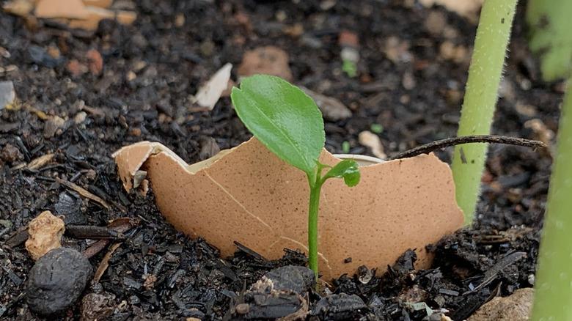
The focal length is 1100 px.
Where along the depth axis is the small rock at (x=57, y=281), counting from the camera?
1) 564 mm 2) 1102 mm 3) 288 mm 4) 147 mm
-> 4)
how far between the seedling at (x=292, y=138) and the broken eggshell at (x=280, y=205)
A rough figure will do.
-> 15 mm.
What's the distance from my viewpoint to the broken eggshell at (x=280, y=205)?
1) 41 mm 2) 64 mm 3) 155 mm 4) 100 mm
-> 3)
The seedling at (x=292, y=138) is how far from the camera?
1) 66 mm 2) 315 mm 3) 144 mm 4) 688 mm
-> 3)
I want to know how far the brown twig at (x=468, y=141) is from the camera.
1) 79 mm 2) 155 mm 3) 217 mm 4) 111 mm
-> 2)
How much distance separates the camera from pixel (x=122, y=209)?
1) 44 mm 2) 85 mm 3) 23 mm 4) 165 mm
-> 4)
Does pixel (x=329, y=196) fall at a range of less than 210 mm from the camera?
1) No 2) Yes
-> 2)
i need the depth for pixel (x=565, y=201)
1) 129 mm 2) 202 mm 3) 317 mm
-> 1)
